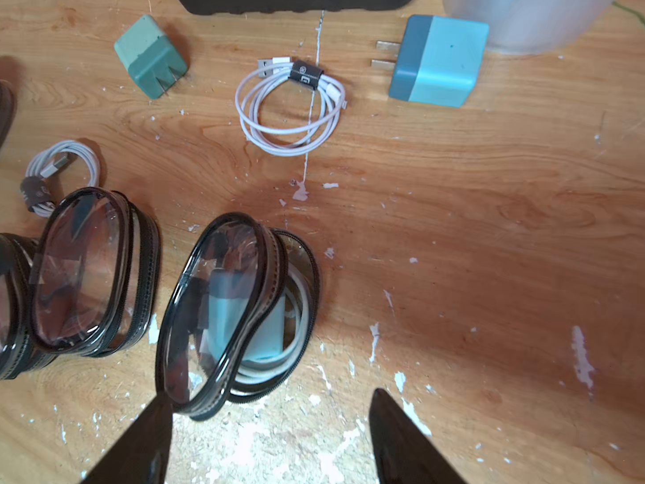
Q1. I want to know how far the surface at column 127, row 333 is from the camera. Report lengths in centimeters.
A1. Around 18.1 cm.

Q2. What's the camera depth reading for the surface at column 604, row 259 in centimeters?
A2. Roughly 19.2 cm.

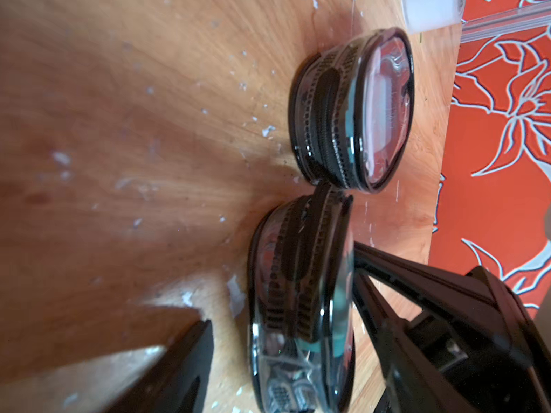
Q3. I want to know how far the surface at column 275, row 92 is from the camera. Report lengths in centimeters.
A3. Around 11.2 cm.

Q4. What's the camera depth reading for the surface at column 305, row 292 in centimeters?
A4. Roughly 8.9 cm.

